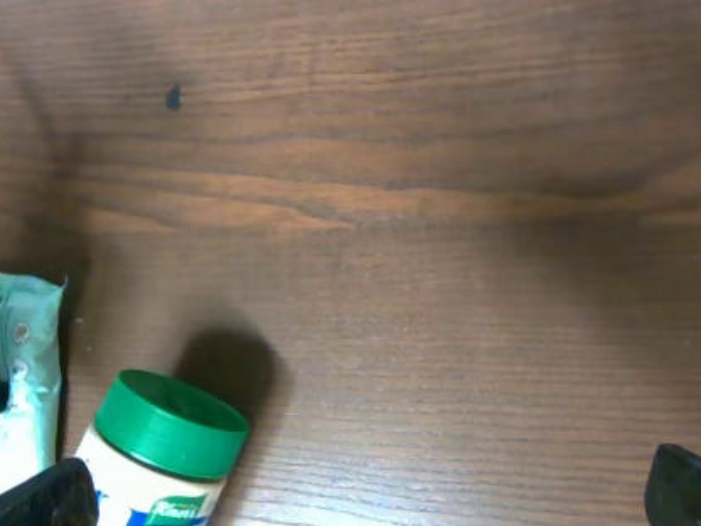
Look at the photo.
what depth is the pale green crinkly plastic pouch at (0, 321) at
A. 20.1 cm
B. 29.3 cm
B. 29.3 cm
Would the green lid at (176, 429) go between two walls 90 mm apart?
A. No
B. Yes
B. Yes
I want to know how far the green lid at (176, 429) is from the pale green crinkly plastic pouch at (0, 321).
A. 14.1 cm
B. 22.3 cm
A. 14.1 cm
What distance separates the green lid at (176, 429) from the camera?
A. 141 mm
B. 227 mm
B. 227 mm
